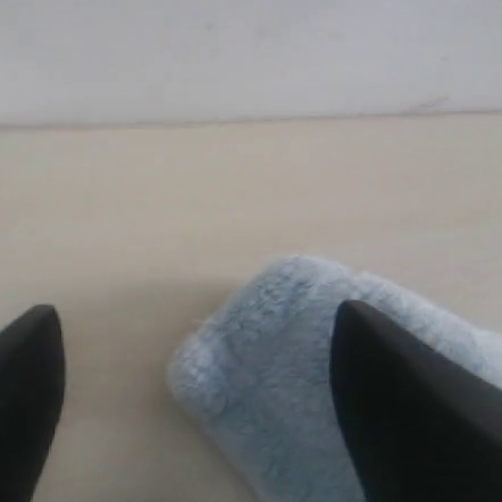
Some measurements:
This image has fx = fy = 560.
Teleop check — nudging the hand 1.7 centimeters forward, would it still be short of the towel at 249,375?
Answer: yes
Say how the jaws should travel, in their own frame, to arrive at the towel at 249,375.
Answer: Go 1.3 centimeters to the right, 2.3 centimeters down and 2.9 centimeters forward.
